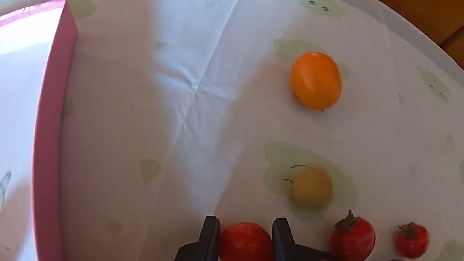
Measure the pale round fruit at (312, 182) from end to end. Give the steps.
Physical size ≈ 2.5 cm
Edges: (312, 166), (312, 207)
Apparent size = 207 − 166 = 41 px
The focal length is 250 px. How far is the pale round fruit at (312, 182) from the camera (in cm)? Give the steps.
Distance from the camera = focal length × physical size / apparent size = 250 × 2.5 / 41 = 15.2 cm
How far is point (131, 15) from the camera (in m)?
0.15
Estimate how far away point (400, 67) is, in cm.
22.7
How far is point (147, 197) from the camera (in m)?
0.12
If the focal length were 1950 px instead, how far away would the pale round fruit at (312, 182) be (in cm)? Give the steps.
Distance from the camera = focal length × physical size / apparent size = 1950 × 2.5 / 41 = 118.9 cm
